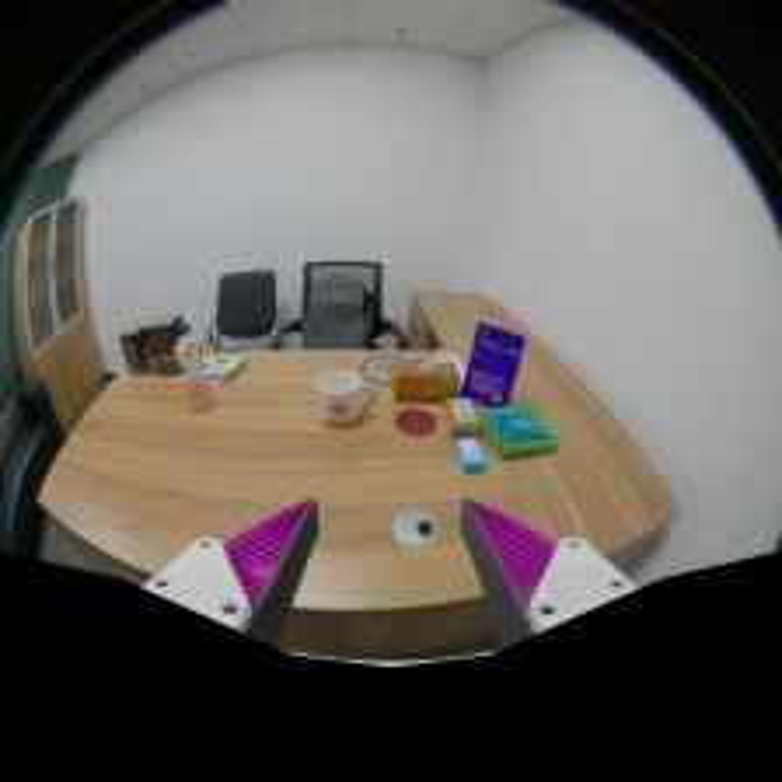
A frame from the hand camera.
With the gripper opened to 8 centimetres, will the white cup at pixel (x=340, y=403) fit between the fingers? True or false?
false

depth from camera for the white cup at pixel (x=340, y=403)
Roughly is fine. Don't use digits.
fifty-nine centimetres

